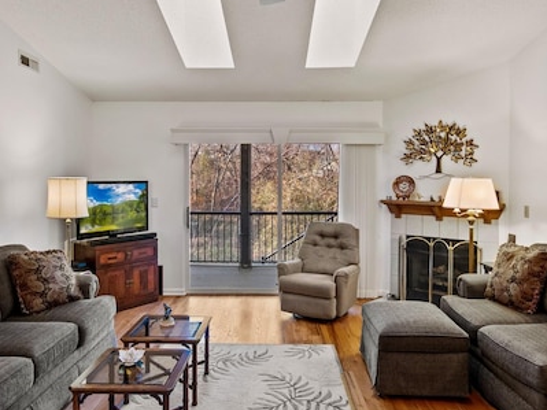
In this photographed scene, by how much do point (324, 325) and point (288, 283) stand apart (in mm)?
542

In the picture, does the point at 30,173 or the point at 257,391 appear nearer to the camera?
the point at 257,391

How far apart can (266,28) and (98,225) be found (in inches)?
112

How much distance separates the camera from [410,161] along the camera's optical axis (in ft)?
18.5

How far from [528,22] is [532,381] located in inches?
115

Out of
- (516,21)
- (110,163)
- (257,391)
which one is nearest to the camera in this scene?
(257,391)

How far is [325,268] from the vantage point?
5.27 m

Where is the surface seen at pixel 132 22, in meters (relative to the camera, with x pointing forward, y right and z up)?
(3.85, -1.22, 1.57)

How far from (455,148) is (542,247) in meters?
1.62

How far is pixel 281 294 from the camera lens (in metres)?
5.00

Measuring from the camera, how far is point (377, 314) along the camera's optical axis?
3623mm

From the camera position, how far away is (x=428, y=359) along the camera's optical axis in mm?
3295

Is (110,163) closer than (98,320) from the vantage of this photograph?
No

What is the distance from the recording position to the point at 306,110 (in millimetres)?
5894

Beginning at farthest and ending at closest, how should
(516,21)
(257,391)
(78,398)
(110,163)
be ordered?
(110,163), (516,21), (257,391), (78,398)

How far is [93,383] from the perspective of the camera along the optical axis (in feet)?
7.81

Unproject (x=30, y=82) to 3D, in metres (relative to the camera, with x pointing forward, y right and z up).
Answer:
(4.19, -2.30, 1.16)

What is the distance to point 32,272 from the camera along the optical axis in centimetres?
338

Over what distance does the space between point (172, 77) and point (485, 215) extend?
360 cm

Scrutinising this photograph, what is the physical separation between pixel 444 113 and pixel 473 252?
1559 millimetres

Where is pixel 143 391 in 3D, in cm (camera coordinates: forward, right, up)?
(232, -65, -92)

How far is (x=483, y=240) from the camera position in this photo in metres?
5.20

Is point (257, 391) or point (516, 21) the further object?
point (516, 21)
